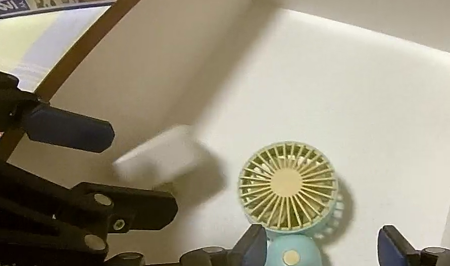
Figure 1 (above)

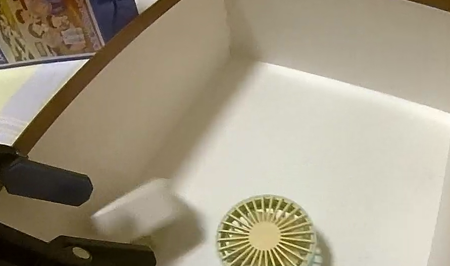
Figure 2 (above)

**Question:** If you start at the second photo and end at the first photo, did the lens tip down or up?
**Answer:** Down.

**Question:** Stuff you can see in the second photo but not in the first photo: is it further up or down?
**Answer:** Up.

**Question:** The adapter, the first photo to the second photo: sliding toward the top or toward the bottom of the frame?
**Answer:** Toward the bottom.

